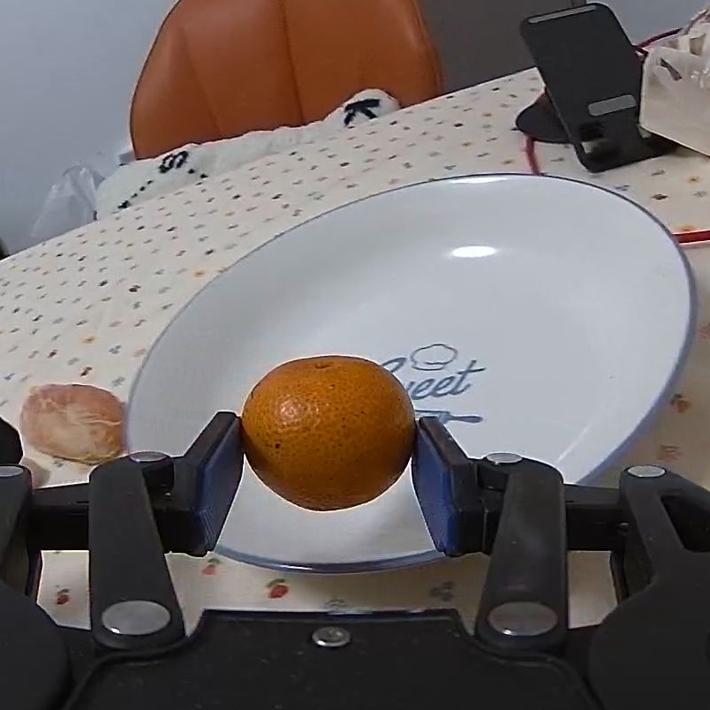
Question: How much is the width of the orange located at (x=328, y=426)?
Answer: About 3.5 cm.

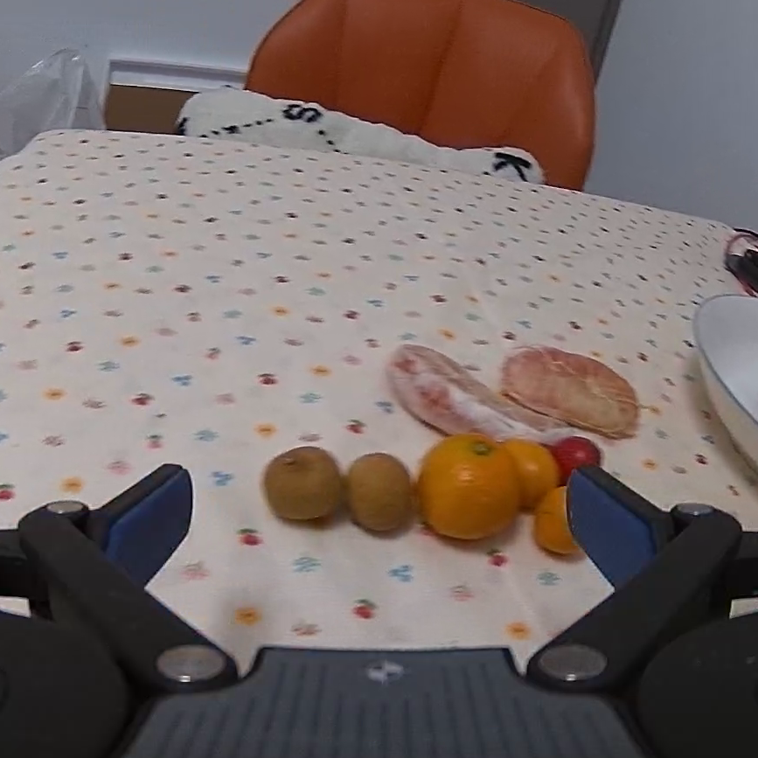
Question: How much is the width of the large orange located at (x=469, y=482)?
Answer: About 3.6 cm.

